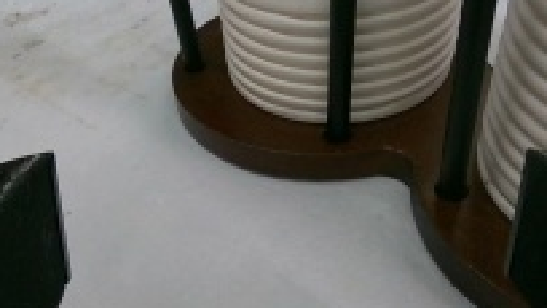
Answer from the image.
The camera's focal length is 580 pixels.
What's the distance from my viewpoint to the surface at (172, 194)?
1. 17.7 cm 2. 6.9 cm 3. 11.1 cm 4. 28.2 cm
1
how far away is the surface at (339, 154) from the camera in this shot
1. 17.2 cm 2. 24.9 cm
1
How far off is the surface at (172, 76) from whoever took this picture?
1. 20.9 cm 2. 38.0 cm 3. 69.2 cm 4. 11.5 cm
1
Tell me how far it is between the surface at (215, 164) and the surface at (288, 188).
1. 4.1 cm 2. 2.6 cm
2
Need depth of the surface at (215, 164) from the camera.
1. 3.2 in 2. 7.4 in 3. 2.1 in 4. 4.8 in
2
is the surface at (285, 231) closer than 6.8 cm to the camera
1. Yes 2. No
2
